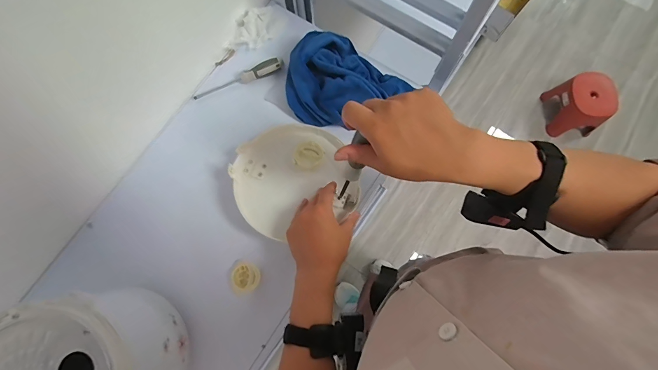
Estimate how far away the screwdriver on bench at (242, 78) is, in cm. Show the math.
Edges: (196, 99), (279, 58)
Physical size ≈ 18.0 cm
Apparent size = √((279 - 196)² + (99 - 58)²) = 93 px
Focal length ≈ 320 px
Depth = focal length × physical size / apparent size = 320 × 18.0 / 93 = 61.9 cm
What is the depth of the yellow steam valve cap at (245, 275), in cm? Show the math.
Edges: (245, 261), (245, 293)
Physical size ≈ 5.4 cm
Apparent size = 293 - 261 = 32 px
Depth = focal length × physical size / apparent size = 320 × 5.4 / 32 = 54.0 cm
